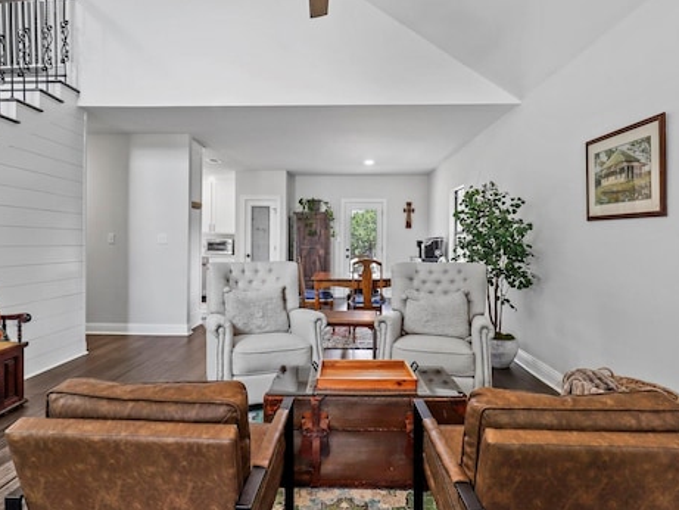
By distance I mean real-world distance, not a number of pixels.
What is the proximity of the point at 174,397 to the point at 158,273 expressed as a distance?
4.55 m

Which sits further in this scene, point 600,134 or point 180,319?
point 180,319

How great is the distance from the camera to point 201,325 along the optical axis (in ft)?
19.4

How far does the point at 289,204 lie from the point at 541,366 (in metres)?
5.82

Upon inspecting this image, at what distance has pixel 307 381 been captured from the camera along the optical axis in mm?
2486

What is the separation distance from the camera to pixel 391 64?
4171 millimetres

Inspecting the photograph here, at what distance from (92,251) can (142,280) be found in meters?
0.72

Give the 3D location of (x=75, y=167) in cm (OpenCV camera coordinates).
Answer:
(-257, -86, 440)

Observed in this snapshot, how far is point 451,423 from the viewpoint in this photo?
2.19m

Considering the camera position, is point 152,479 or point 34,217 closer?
point 152,479

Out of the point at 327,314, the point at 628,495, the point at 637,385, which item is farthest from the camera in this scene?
the point at 327,314

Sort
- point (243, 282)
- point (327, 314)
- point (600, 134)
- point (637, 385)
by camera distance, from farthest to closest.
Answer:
point (327, 314) > point (243, 282) > point (600, 134) > point (637, 385)

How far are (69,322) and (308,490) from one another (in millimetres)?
3321

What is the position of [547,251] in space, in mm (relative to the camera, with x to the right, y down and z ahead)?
(1701, -34, 3791)

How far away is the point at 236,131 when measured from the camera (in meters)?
5.26

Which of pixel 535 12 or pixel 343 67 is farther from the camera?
pixel 343 67

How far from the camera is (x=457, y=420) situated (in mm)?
2188

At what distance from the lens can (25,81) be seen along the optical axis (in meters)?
4.00

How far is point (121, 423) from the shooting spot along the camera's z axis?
43.7 inches

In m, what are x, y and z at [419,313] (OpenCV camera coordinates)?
(0.59, 0.43, 3.47)

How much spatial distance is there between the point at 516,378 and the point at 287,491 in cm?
266

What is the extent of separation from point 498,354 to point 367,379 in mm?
2138

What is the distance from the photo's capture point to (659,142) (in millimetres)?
2413
